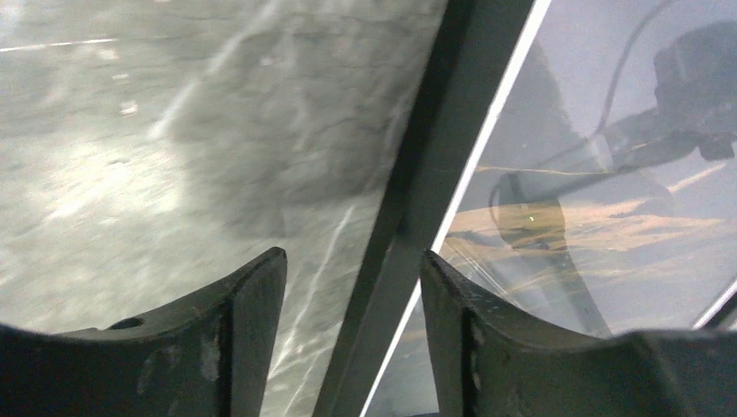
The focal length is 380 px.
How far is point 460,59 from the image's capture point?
136 mm

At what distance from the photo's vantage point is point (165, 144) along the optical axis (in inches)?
4.97

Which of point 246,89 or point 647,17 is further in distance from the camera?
point 647,17

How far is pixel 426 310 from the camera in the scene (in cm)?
12.9

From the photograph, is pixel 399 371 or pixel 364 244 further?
pixel 399 371

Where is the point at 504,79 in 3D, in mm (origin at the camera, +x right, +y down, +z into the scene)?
(48, -46, 130)

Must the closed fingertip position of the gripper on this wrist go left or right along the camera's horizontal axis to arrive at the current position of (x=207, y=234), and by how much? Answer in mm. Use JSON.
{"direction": "left", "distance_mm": 58}

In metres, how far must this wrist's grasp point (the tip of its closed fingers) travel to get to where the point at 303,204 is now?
0.029

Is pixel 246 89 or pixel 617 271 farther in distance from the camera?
pixel 617 271

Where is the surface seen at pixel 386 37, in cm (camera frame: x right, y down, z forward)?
(0.6, -6.0, 12.9)

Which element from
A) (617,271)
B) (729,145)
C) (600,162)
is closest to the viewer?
(600,162)

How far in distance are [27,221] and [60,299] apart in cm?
3.6

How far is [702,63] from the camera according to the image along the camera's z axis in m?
0.166

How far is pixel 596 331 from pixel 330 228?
226mm

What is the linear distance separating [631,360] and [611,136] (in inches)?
6.75

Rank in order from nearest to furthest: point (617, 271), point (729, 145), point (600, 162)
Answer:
point (600, 162) → point (729, 145) → point (617, 271)

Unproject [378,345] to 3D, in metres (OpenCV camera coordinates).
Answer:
(0.006, 0.068, 0.189)

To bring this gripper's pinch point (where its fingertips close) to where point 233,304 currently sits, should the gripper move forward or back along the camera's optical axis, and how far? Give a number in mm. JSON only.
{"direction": "back", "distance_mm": 59}

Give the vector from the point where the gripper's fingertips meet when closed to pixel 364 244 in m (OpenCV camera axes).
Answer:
(0.005, -0.002, 0.026)

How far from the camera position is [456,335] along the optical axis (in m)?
0.087

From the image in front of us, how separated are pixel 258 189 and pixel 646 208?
210 mm

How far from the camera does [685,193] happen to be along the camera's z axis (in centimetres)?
21.3

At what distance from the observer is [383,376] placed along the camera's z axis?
22.4 centimetres

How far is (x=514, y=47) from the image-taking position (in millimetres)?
126

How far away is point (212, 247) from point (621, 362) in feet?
0.478

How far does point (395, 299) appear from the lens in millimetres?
177

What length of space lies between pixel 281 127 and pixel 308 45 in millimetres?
29
